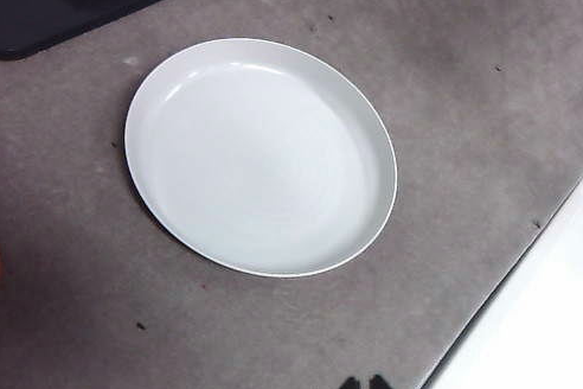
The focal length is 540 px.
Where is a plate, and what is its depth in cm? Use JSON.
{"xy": [260, 154], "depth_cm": 38.4}
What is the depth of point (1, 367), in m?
0.28
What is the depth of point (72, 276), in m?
0.31
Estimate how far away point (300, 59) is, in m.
0.41
